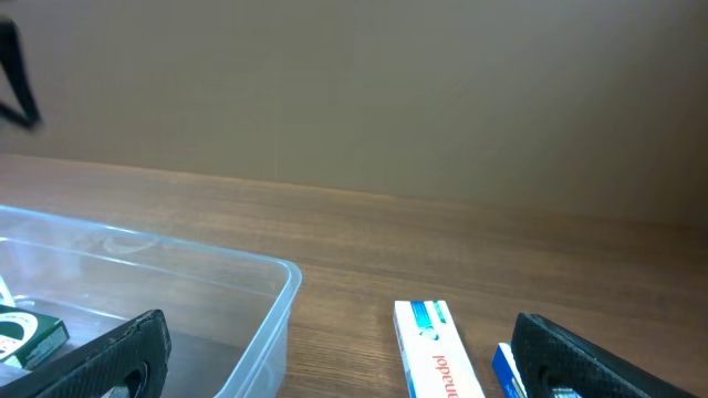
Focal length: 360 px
Question: Which way, right or left, should the robot turn its wrist to bring the green Zam-Buk box at (33, 332) to the middle of the picture?
Answer: Left

Question: To get the container at (92, 272) out of the picture by the longest sideways route, do I slide it right or left?
Answer: Right

